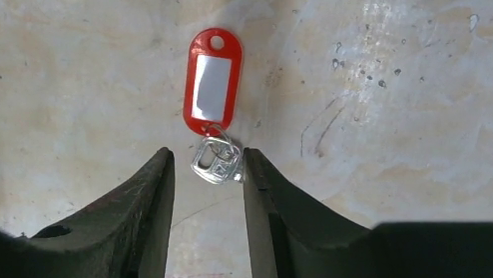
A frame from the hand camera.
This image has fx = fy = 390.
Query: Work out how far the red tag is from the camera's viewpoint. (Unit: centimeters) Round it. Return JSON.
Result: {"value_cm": 17}
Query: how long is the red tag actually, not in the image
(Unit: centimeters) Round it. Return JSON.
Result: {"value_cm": 5}
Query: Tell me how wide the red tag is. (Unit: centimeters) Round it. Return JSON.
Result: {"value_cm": 2}
